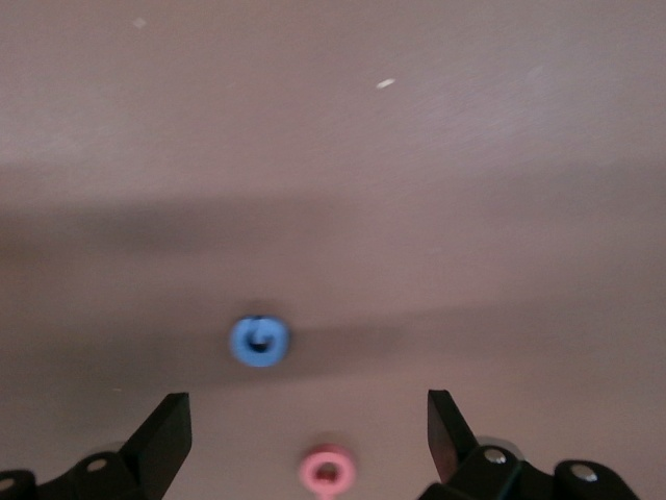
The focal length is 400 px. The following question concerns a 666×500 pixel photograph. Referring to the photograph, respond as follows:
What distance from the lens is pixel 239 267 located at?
23.6 cm

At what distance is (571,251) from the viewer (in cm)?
23.9

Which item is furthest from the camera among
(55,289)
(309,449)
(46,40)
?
(309,449)

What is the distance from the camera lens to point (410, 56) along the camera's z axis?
8.46 inches

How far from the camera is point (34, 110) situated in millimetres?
216

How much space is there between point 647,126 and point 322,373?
0.237 meters

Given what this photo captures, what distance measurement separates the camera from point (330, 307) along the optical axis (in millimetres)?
243

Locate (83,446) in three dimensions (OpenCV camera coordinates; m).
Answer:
(-0.163, 0.126, 0.258)

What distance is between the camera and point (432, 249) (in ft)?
0.777

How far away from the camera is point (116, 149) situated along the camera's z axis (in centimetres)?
22.1

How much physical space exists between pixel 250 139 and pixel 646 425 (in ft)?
1.023

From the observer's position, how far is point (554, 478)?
99 mm

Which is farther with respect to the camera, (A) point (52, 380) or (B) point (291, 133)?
(A) point (52, 380)

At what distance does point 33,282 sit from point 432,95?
254 mm

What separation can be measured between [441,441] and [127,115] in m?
0.219

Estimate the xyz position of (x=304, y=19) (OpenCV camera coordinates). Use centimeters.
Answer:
(-1.6, -12.2, 21.0)

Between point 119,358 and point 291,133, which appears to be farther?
point 119,358

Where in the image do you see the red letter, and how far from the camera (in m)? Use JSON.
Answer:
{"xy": [327, 472], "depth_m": 0.264}

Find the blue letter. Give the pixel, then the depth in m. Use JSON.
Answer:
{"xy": [259, 341], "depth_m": 0.238}
